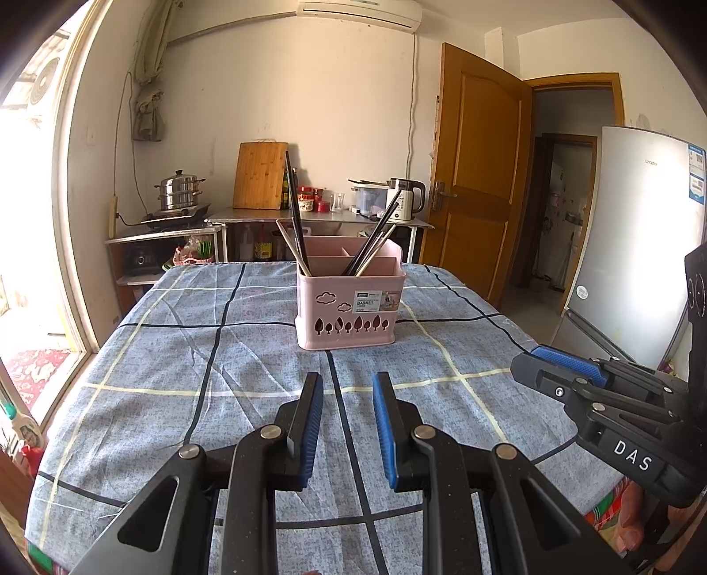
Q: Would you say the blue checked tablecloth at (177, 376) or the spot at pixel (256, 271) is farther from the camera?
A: Out of the blue checked tablecloth at (177, 376) and the spot at pixel (256, 271), the one further from the camera is the spot at pixel (256, 271).
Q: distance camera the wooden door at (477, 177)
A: The wooden door at (477, 177) lies at roughly 141.9 cm from the camera.
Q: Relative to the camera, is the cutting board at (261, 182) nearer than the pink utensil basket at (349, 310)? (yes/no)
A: no
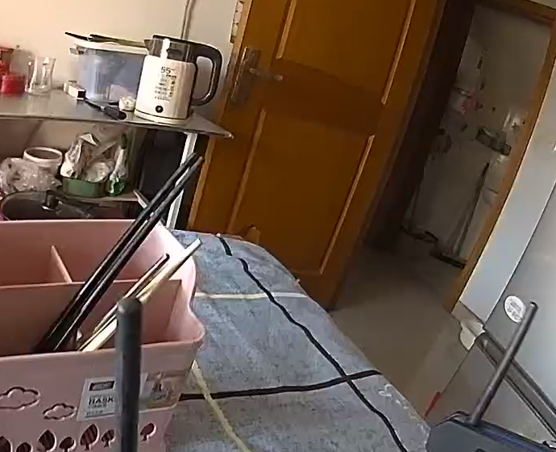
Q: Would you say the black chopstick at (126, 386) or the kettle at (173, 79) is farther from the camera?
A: Out of the black chopstick at (126, 386) and the kettle at (173, 79), the one further from the camera is the kettle.
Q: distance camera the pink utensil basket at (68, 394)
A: The pink utensil basket at (68, 394) lies at roughly 23.9 cm from the camera.
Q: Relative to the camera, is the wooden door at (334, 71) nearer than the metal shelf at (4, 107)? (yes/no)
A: no
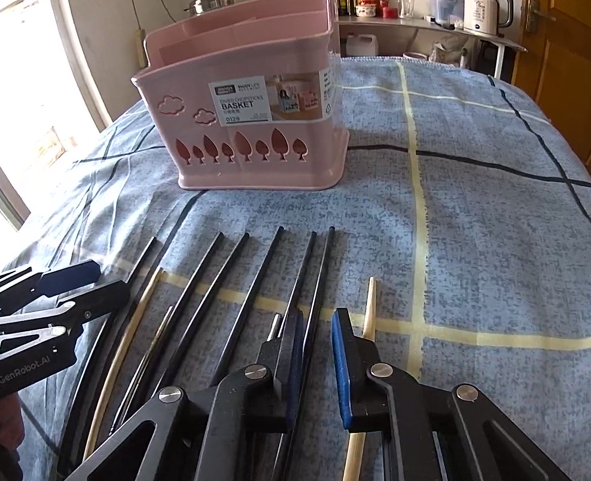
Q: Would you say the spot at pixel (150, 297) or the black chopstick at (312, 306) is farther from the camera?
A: Out of the spot at pixel (150, 297) and the black chopstick at (312, 306), the one further from the camera is the spot at pixel (150, 297).
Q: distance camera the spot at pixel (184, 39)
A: The spot at pixel (184, 39) lies at roughly 16.6 cm from the camera.
